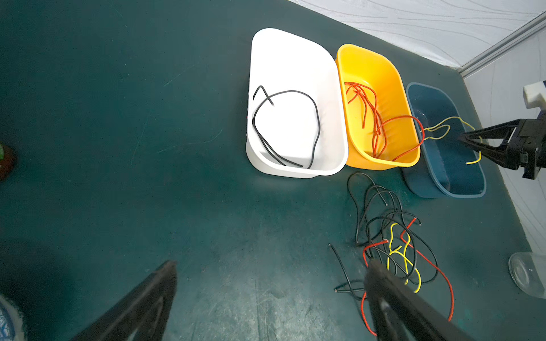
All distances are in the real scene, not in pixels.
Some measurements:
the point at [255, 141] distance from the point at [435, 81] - 25.4 inches
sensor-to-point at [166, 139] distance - 11.1 inches
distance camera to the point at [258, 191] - 11.9 inches
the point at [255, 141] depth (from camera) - 12.7 inches
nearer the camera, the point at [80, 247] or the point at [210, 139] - the point at [80, 247]
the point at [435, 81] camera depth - 23.5 inches
